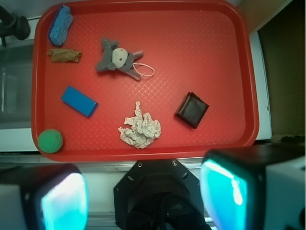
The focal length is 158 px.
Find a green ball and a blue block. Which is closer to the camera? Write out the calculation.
Green ball: pixel (50, 141), depth ≈ 25.3 cm
Blue block: pixel (79, 100), depth ≈ 27.9 cm
Comparison: 25.3 < 27.9
Answer: green ball
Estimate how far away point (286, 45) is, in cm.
24.1
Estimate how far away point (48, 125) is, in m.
0.282
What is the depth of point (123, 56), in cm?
25.9
